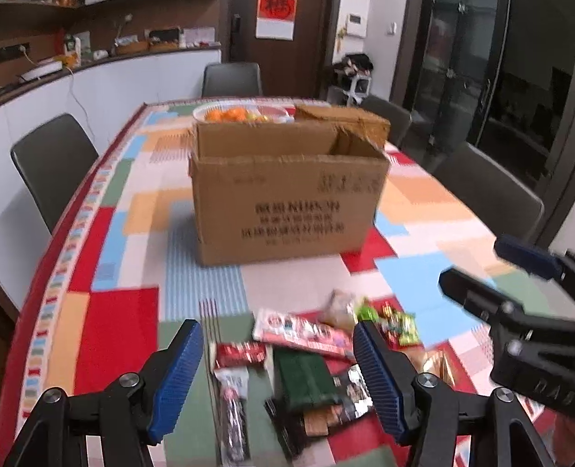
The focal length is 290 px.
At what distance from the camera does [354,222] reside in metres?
0.364

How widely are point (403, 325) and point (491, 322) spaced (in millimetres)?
218

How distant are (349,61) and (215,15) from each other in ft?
3.813

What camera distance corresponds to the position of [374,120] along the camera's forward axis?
734 mm

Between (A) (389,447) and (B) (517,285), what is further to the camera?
(B) (517,285)

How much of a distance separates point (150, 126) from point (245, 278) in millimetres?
730

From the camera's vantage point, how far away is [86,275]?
1.036 feet

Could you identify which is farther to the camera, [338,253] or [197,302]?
[338,253]

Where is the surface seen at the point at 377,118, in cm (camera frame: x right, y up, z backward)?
(26.8, 34.6, -77.1)

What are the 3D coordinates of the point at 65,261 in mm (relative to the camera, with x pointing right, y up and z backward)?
(-326, -36, -324)

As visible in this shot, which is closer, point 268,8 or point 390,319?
point 390,319

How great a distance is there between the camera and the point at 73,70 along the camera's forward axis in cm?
107.0

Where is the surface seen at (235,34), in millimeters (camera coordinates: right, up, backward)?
(-425, 1709, -1972)

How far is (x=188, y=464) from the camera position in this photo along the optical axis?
0.559ft

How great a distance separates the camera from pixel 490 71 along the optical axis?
42.37 inches

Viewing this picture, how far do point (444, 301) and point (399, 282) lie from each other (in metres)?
0.074

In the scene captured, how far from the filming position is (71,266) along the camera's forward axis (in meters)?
0.320

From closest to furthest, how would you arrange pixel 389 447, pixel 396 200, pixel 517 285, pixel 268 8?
pixel 389 447
pixel 517 285
pixel 396 200
pixel 268 8

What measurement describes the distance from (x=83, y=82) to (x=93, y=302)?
66.30 inches

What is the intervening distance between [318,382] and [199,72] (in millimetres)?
2075

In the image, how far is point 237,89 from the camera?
5.345 feet

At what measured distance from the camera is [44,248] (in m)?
0.890

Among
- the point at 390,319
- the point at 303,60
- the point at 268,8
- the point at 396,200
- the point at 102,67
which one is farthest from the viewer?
the point at 303,60
